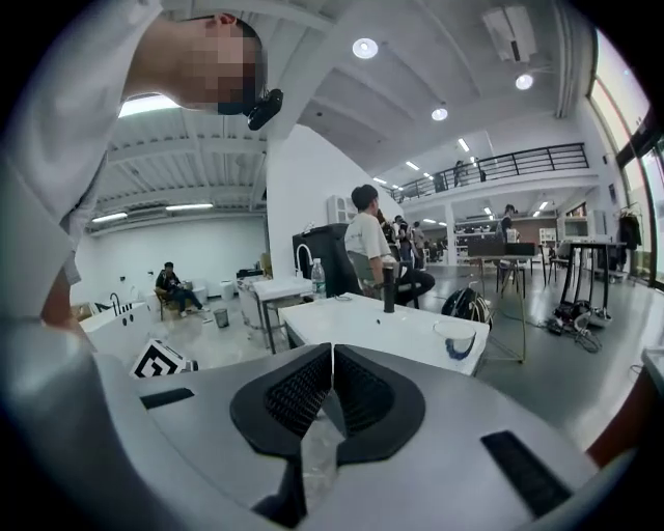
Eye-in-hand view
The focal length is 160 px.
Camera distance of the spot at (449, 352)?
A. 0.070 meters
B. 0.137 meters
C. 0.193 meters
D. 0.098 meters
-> C
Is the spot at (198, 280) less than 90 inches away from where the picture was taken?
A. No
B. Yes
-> A
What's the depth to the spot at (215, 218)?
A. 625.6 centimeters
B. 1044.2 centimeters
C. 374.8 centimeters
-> C
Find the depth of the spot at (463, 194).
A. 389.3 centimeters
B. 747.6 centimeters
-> A
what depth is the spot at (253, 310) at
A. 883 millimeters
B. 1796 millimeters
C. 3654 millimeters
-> B
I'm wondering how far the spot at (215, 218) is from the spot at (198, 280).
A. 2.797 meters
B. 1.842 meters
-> B
